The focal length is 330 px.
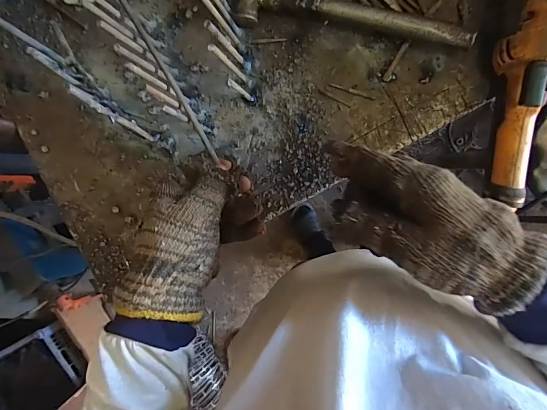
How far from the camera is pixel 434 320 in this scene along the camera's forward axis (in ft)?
0.869

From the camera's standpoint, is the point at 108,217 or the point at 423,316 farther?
the point at 108,217

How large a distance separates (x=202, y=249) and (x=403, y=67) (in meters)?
0.274

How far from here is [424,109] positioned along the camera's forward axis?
1.113ft

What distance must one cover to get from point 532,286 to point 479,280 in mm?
30

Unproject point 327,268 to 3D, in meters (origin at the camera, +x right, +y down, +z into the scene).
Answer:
(0.055, 0.064, 0.340)

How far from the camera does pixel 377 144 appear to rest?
0.349 meters

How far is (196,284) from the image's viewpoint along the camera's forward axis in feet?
0.974

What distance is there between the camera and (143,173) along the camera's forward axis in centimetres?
39.3

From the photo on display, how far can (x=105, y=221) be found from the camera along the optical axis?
400 millimetres

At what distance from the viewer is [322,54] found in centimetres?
35.5

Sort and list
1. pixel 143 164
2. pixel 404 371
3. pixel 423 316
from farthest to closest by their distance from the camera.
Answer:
pixel 143 164 → pixel 423 316 → pixel 404 371

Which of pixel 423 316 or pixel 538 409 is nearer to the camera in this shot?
pixel 538 409

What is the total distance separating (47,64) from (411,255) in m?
0.344

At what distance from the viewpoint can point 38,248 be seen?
1041 mm

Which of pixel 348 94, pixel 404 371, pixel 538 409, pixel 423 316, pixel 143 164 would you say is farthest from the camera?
pixel 143 164

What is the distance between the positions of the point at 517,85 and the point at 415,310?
21.8 centimetres

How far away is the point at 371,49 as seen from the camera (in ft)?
1.135

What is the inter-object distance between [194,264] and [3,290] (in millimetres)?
1055

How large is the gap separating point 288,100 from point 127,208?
22.4 centimetres

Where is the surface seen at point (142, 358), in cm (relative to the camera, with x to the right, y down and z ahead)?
(-10.4, 12.1, 27.6)

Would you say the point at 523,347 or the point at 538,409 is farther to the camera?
the point at 523,347

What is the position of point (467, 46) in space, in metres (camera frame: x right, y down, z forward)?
(0.182, -0.149, 0.299)
